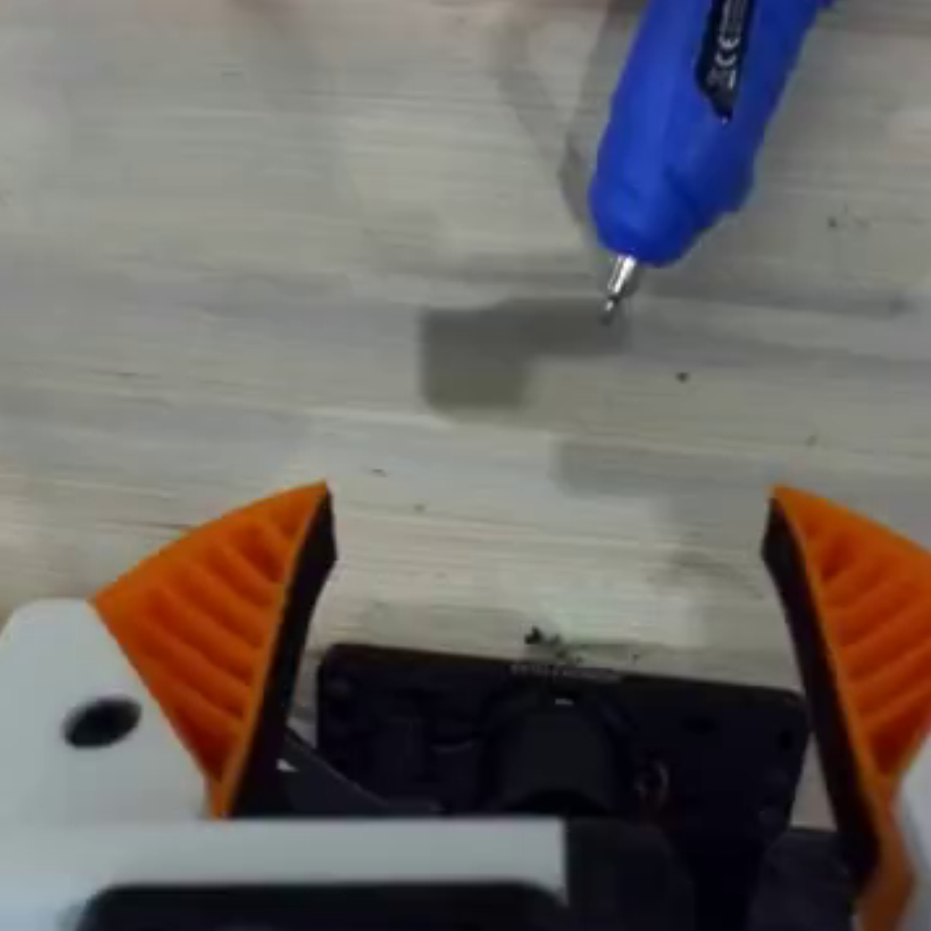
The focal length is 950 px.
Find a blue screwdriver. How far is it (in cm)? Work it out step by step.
Position in the image: (713, 50)
Edges: (612, 115), (752, 173)
Apparent span = √((752 - 612)² + (173 - 115)²) = 152 px
True span ≈ 4.5 cm
Distance = focal length · true span / apparent span = 950 · 4.5 / 152 = 28.1 cm
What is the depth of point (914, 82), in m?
0.30
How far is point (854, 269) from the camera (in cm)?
32.8
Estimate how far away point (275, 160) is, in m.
0.32
